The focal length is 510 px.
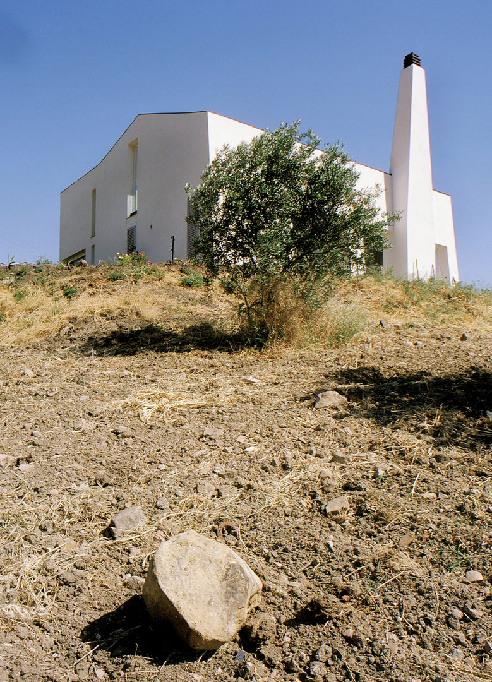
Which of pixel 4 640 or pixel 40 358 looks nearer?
pixel 4 640

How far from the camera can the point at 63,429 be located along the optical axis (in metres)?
4.32

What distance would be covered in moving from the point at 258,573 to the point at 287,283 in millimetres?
4500

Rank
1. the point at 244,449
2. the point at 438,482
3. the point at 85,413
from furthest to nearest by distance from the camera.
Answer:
the point at 85,413 > the point at 244,449 > the point at 438,482

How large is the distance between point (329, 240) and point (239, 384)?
2.69m

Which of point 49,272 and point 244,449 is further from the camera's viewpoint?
point 49,272

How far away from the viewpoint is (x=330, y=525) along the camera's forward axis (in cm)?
297

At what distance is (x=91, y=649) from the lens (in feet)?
7.32

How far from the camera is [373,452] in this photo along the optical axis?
369cm

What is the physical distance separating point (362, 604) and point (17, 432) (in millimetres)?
3155

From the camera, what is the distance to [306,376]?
537 centimetres

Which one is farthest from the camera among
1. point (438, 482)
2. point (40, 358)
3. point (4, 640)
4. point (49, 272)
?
point (49, 272)

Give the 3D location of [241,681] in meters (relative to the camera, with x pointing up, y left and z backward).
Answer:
(-1.38, 0.02, -2.09)

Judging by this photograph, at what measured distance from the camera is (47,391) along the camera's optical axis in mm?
5223

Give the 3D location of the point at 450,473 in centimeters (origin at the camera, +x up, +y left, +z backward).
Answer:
(-87, -133, -335)

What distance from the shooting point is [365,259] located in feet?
24.4

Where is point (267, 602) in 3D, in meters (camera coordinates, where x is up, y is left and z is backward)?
(-1.26, -0.10, -2.46)

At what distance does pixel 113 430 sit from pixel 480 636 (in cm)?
295

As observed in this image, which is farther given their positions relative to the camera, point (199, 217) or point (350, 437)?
point (199, 217)

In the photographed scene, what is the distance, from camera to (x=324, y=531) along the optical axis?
9.58 ft

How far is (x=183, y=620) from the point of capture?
2.13 metres

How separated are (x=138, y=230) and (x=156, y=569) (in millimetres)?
15512

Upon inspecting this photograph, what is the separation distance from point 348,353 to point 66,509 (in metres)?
3.81
